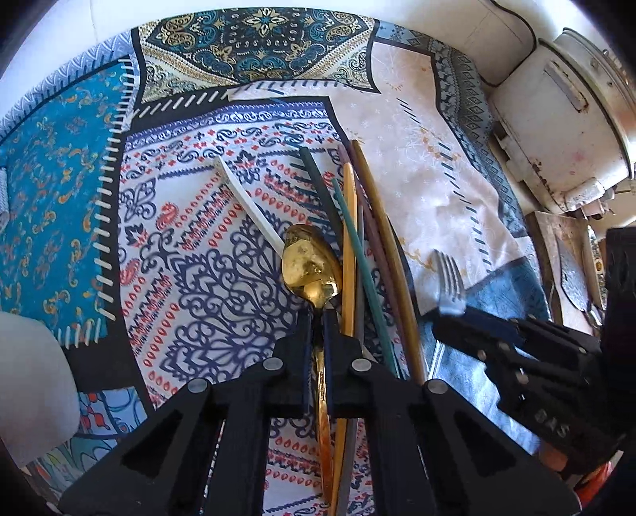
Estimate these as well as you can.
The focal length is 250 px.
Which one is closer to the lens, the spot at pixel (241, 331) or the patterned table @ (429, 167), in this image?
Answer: The spot at pixel (241, 331)
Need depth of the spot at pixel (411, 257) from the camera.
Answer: Around 154 mm
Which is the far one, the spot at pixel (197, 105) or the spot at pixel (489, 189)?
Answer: The spot at pixel (489, 189)
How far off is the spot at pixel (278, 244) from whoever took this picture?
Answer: Around 133 mm
